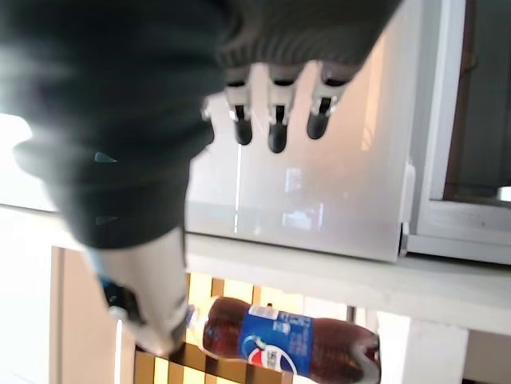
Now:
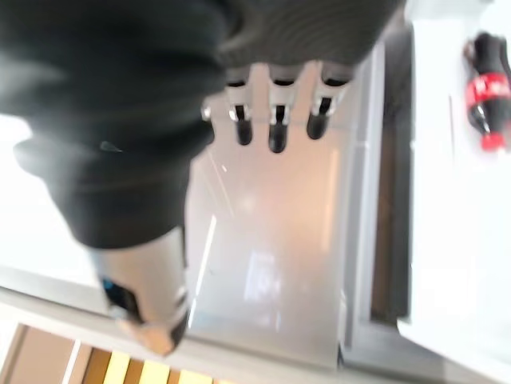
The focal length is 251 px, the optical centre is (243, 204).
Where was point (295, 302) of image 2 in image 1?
[332, 181]
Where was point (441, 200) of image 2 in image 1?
out of view
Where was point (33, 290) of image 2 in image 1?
[34, 209]
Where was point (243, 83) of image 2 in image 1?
on the gripper
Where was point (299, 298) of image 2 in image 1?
[339, 175]
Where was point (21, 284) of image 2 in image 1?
[23, 204]
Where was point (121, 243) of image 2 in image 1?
on the gripper
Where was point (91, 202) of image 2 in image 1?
on the gripper
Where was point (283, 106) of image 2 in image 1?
on the gripper
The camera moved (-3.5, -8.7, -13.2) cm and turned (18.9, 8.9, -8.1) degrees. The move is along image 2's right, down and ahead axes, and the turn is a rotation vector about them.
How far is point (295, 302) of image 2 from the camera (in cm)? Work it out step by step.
Same point in image 1: (332, 181)
Lens distortion: small
With the camera's turn undone = (332, 181) rotated by (-18.9, -8.9, 8.1) degrees = (288, 274)
Shift in y = 274 - 302 = -28 px
Pixels from centre = 274 - 204 = 70 px
Depth = (focal length × move down - pixels from centre × move ahead) / shift = (251 × (-8.7) - 70 × (-13.2)) / (-28) = (-2183.7 - (-924)) / (-28) = -1259.7 / (-28) = 45.0 cm
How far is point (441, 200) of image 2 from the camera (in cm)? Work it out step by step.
Same point in image 1: out of view, so can't triangulate
Depth by eye ≈ 46.2 cm
